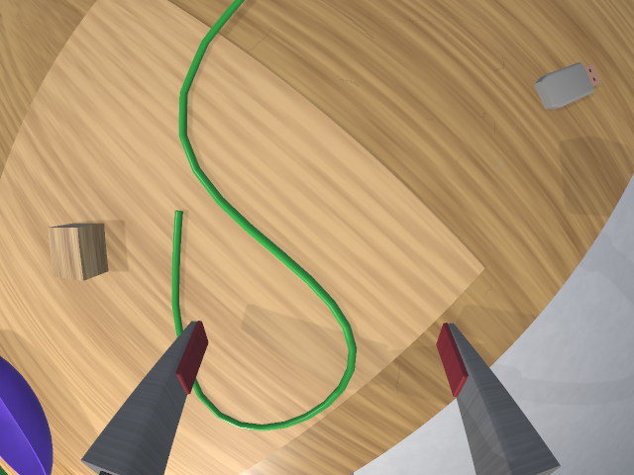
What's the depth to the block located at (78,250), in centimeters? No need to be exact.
around 13 centimeters

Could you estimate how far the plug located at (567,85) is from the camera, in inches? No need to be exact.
around 4 inches

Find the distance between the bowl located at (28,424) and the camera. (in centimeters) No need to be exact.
around 14 centimeters

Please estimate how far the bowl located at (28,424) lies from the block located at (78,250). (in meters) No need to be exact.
around 0.17 meters

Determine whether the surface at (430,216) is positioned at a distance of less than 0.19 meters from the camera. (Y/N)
Y

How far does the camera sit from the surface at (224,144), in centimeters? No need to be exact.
around 14 centimeters

